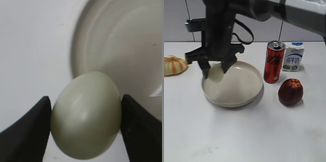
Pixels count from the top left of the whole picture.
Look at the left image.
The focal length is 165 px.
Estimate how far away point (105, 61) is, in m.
0.199
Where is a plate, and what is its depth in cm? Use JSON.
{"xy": [138, 44], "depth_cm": 18.7}
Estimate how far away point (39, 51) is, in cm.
22.6
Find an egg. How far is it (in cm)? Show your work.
Position in the image: (86, 114)
Endpoints: (51, 115), (121, 115)
Span in the image = 121 - 51 = 70 px
Real span ≈ 4.6 cm
Distance from the camera = focal length × real span / span in the image = 165 × 4.6 / 70 = 10.8 cm
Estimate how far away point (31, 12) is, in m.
0.218
